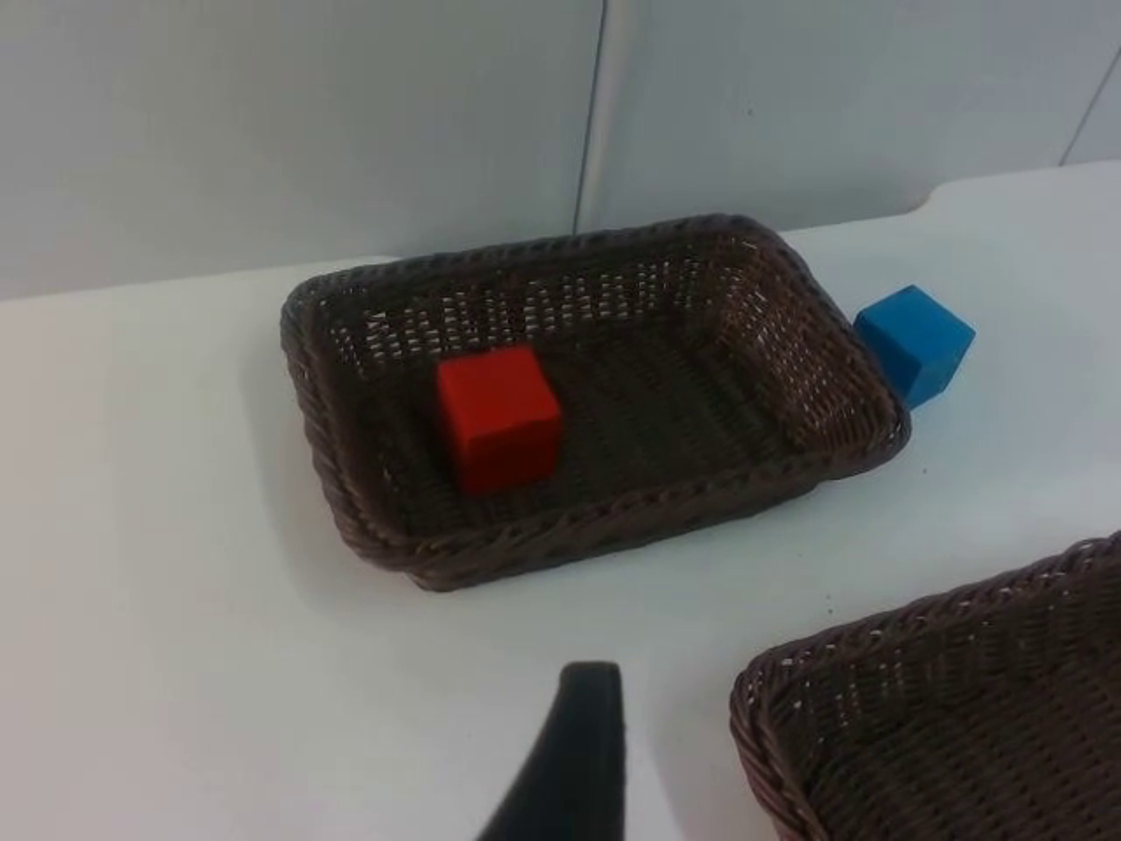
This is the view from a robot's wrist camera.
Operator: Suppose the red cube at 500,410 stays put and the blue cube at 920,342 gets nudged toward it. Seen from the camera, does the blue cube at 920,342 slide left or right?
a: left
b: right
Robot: a: left
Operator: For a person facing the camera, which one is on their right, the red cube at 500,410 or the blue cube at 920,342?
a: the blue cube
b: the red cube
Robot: b: the red cube
